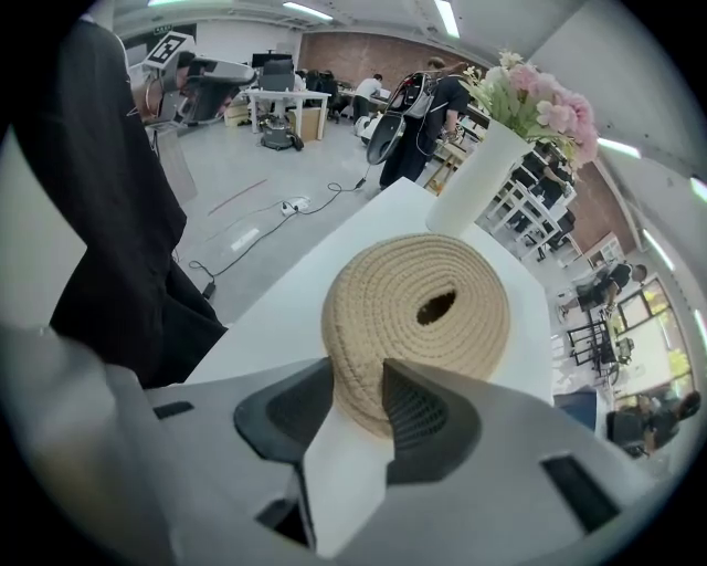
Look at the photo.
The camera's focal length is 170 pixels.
Q: Does the spot at (257, 160) fall at a range of less than 67 cm from the camera?
A: No
Q: Q: distance between the spot at (282, 258) and the spot at (310, 342) (centimetres)?
A: 103
Q: Could you estimate how far the spot at (485, 198) is from the camera (centimetres)?
A: 23
Q: Say the depth of the spot at (468, 327). In centimetres, please.
A: 13
Q: I'm trying to tell which is farther from the camera, the spot at (317, 175) or the spot at (282, 258).
A: spot at (317, 175)
Q: If I'm looking through this camera, how far away is the spot at (310, 342) (centimetres)?
A: 18
Q: Is the spot at (329, 154) less than 100 cm from the camera?
A: No
